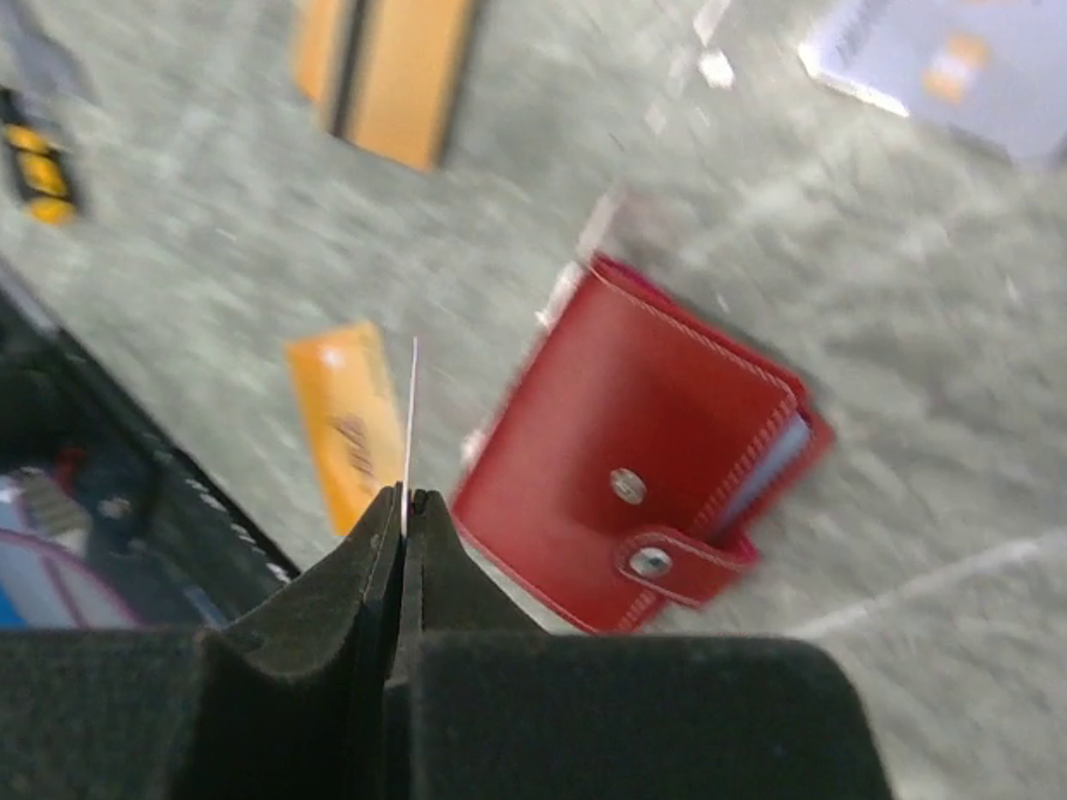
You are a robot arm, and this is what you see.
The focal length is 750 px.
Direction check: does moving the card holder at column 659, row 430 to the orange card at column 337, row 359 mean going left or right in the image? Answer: left
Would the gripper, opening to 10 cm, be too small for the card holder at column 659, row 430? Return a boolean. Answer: false
